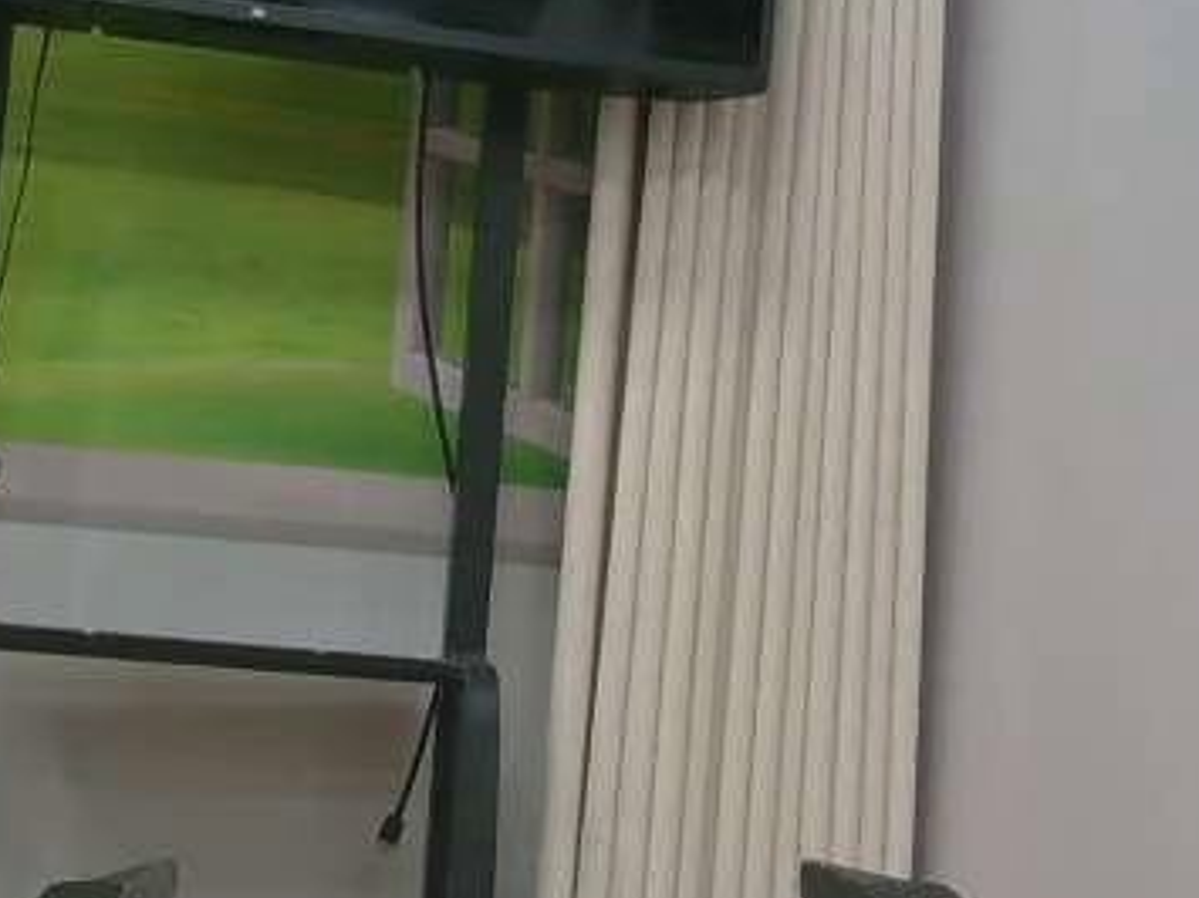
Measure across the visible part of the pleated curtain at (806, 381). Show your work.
Actual size ≈ 31.2 cm
Endpoints: (625, 370), (929, 390)
Size in the image = sqrt((929 - 625)^2 + (390 - 370)^2) = 305 px
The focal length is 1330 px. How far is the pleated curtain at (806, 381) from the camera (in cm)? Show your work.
Distance from the camera = focal length * actual size / size in the image = 1330 * 31.2 / 305 = 136.1 cm
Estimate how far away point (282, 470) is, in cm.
143.1
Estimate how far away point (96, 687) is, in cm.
141.5
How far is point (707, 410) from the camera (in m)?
1.32
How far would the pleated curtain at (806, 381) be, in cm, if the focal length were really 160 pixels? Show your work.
Distance from the camera = focal length * actual size / size in the image = 160 * 31.2 / 305 = 16.4 cm
